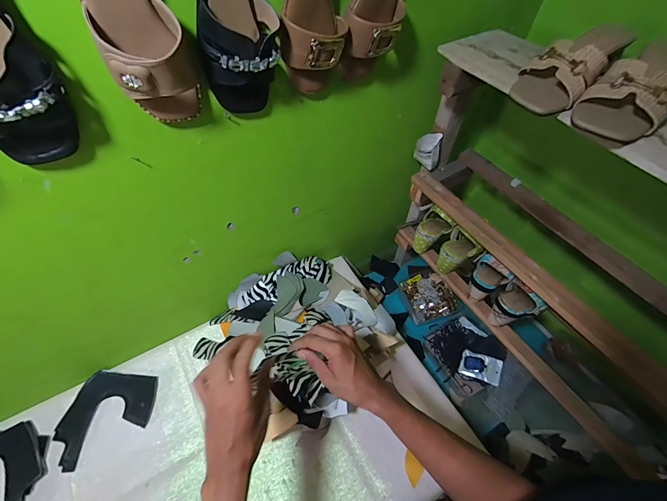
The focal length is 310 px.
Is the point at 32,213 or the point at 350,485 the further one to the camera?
the point at 350,485

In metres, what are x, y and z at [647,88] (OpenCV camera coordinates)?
(0.367, -0.189, 0.359)

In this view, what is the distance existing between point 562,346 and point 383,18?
3.178ft

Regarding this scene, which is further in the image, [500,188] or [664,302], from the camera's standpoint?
[500,188]

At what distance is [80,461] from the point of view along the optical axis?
0.646 m

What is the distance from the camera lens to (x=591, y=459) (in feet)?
2.353

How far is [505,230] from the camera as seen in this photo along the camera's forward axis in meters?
0.984

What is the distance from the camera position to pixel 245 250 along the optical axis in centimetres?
73.3

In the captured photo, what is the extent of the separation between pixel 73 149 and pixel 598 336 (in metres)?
0.798

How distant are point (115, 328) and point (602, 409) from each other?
48.00 inches

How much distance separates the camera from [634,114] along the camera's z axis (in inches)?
14.82

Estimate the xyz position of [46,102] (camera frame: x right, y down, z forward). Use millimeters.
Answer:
(-292, -150, 311)

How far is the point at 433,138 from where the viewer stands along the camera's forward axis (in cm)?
69.8

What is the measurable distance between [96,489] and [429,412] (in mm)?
722

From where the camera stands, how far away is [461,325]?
3.062ft

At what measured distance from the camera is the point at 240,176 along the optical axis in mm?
594

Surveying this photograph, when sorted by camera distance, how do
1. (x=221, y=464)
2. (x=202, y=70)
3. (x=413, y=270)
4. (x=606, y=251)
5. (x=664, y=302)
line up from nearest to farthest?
(x=221, y=464) → (x=202, y=70) → (x=664, y=302) → (x=606, y=251) → (x=413, y=270)

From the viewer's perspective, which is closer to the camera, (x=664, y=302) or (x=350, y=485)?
(x=664, y=302)

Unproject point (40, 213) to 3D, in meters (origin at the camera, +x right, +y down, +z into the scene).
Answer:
(-0.407, -0.051, 0.425)

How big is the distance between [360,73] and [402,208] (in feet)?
1.698

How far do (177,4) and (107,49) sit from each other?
9.7cm

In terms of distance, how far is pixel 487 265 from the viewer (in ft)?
2.314

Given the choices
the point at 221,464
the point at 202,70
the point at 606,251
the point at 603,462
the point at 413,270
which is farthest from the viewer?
the point at 413,270
